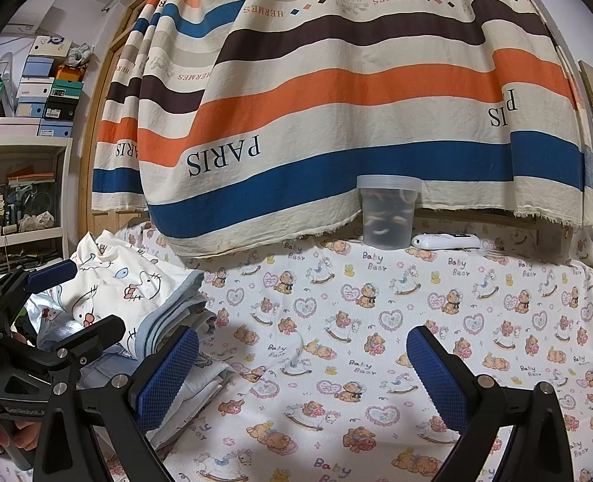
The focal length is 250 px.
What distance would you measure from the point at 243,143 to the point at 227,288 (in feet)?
0.808

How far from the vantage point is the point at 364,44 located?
34.6 cm

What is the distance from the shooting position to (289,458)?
0.147 metres

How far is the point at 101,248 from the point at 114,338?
22.0 centimetres

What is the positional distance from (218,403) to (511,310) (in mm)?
417

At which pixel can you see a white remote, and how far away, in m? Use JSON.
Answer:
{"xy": [446, 241], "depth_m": 0.347}

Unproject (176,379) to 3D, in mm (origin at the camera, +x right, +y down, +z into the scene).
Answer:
(-47, 52, 77)

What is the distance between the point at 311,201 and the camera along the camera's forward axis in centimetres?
36.4

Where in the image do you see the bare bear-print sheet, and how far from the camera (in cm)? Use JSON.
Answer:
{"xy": [385, 347], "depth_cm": 31.3}

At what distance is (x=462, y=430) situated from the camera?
4.6cm

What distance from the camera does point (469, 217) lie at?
1.314ft

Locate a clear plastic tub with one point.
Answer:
[388,212]

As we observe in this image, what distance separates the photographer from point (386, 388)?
0.786ft

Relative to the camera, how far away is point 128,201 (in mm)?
538

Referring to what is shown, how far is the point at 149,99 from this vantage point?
392 mm

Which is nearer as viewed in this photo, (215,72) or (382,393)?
(382,393)

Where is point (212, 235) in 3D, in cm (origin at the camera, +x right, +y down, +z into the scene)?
(-13.7, -1.0, 39.6)

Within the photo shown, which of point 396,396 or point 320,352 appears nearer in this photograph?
point 396,396

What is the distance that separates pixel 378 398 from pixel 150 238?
1.878 ft

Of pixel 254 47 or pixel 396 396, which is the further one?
pixel 254 47
